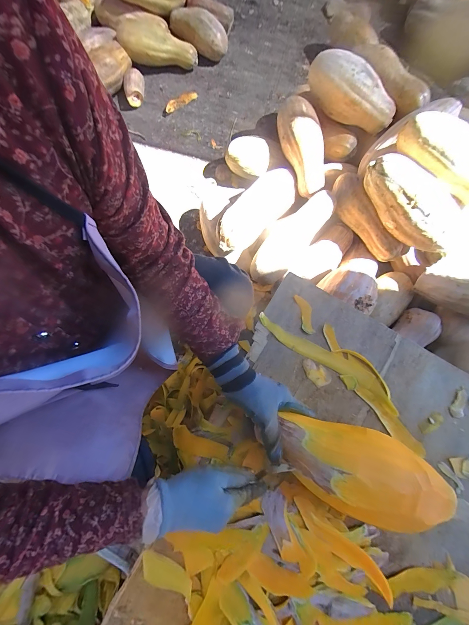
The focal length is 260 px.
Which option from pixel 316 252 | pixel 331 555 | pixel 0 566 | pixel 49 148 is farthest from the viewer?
pixel 316 252

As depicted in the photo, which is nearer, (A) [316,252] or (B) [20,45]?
(B) [20,45]

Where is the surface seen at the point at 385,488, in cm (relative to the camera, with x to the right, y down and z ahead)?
(18.3, 21.5, 31.7)

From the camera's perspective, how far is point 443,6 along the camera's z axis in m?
0.808

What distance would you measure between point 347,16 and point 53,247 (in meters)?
1.208

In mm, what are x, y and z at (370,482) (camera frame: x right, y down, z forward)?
(167, 208, 320)

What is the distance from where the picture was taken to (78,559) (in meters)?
0.545

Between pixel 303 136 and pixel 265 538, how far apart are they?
93.0 cm

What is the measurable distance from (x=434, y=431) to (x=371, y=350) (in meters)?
0.166

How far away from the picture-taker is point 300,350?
1.546 feet

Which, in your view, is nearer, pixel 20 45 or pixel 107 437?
pixel 20 45

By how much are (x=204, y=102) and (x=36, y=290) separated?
109.6 cm

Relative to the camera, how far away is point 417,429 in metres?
0.444

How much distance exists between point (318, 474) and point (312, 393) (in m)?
0.141

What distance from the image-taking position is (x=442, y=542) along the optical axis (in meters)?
0.414

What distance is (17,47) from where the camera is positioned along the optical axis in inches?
5.11

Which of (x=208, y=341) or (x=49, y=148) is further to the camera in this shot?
(x=208, y=341)

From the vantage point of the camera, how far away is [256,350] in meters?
0.473

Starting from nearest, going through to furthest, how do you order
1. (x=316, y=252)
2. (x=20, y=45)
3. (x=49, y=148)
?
1. (x=20, y=45)
2. (x=49, y=148)
3. (x=316, y=252)

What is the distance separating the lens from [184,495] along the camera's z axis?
30.4 centimetres

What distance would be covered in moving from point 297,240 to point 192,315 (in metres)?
0.597

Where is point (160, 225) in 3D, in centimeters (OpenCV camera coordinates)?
(-8.3, -9.7, 29.1)

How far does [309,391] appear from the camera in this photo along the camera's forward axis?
45.8 cm
